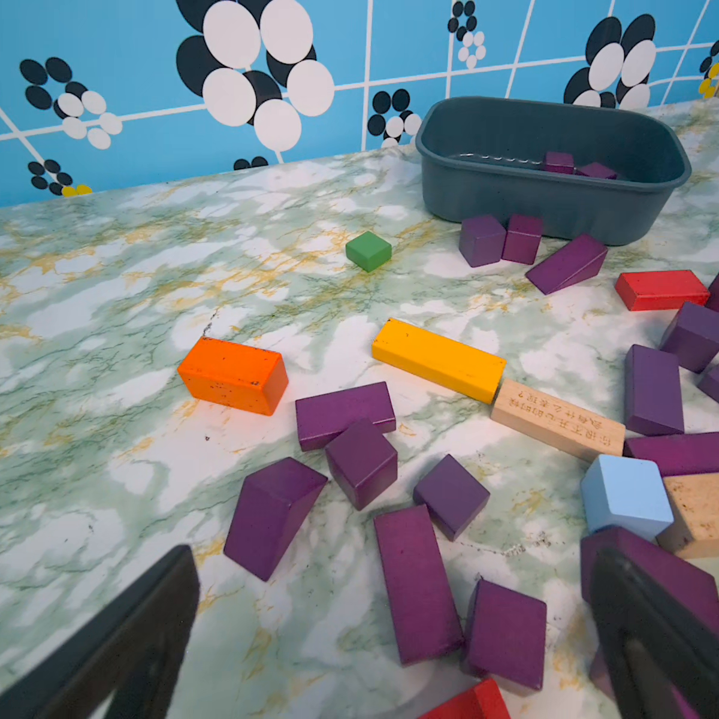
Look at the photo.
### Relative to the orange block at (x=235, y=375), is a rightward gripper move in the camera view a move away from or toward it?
away from

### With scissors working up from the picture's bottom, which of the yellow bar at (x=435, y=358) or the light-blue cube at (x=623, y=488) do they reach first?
the light-blue cube

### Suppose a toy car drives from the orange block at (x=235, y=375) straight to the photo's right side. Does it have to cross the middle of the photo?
yes

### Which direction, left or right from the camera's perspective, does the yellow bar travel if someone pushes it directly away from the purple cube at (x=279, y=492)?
right

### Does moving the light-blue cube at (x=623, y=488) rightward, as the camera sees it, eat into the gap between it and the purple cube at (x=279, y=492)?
no

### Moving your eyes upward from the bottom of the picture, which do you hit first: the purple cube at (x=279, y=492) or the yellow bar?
the purple cube

